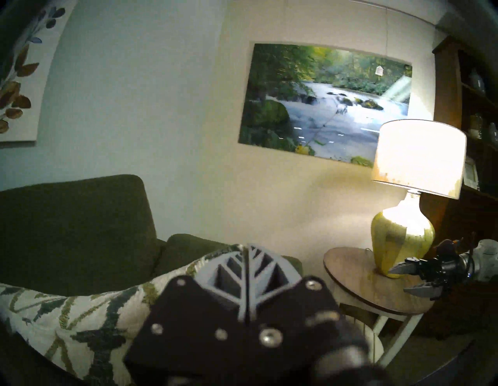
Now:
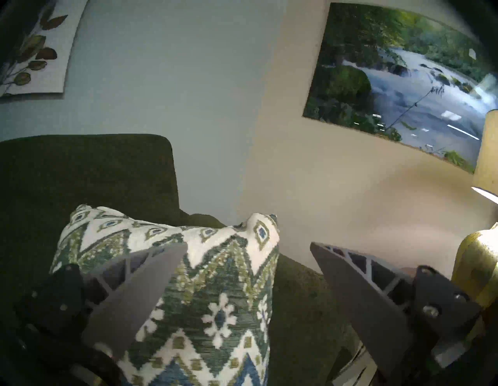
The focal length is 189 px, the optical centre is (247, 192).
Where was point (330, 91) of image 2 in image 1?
[258, 121]
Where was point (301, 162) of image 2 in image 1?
[242, 180]
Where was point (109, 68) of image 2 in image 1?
[75, 116]
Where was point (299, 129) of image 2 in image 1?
[237, 153]
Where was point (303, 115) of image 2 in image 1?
[239, 142]
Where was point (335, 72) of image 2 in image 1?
[260, 105]
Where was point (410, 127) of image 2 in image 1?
[322, 143]
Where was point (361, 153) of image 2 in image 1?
[287, 167]
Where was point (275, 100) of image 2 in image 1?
[214, 130]
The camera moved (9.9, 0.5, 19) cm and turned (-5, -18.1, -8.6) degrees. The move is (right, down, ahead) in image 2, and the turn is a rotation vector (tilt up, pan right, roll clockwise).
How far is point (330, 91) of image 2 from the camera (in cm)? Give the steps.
In image 1: (258, 121)
Lens distortion: too large to triangulate
Estimated depth ≈ 110.2 cm
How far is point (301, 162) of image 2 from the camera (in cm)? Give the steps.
In image 1: (242, 180)
Lens distortion: small
Corrected for the turn = (242, 180) rotated by (5, 18.1, 8.6) degrees = (307, 166)
Disparity in x = 307 - 301 = 6 px, too small to triangulate
Estimated depth ≈ 130.3 cm
